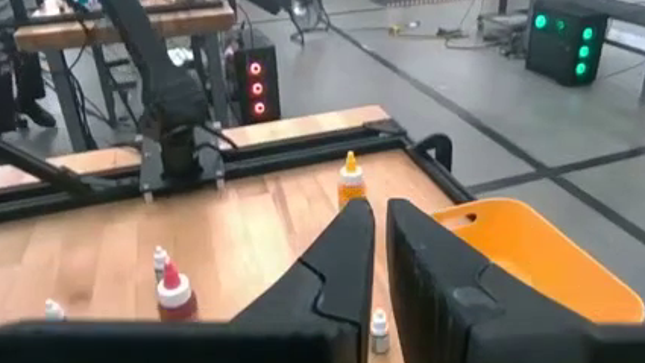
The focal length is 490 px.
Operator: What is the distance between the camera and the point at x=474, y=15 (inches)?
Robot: 206.8 inches
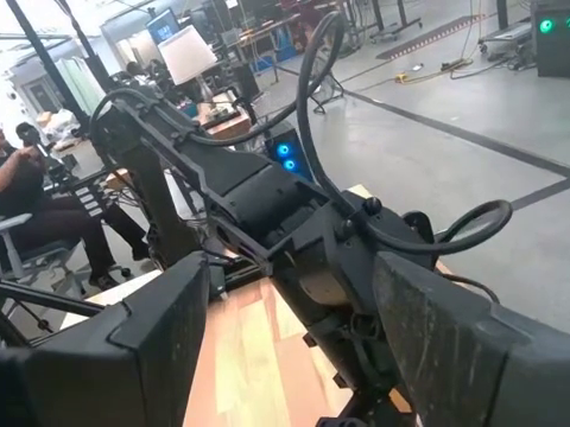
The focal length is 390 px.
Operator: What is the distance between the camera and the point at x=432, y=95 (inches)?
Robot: 162.6 inches
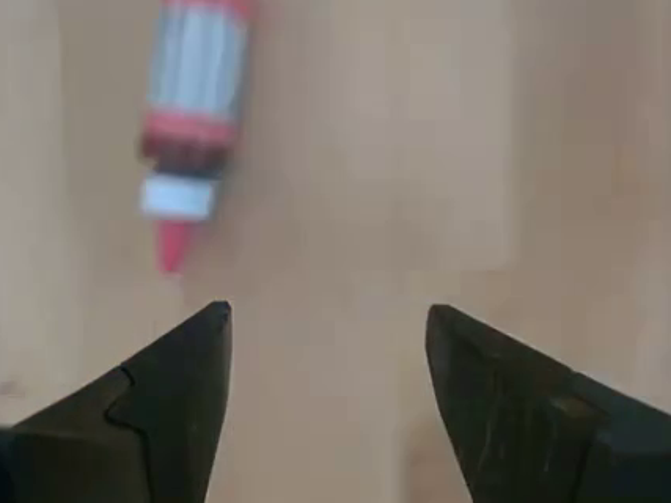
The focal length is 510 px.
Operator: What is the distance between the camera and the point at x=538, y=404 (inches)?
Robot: 2.9 inches
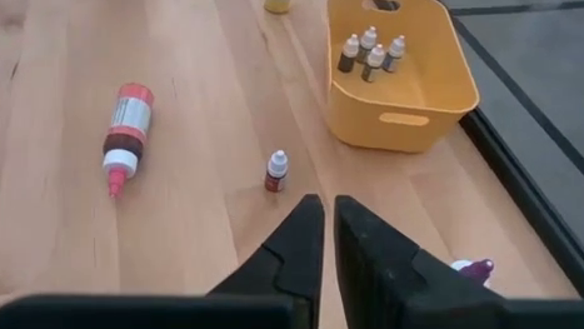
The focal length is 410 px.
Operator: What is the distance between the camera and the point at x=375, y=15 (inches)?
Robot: 19.9 inches
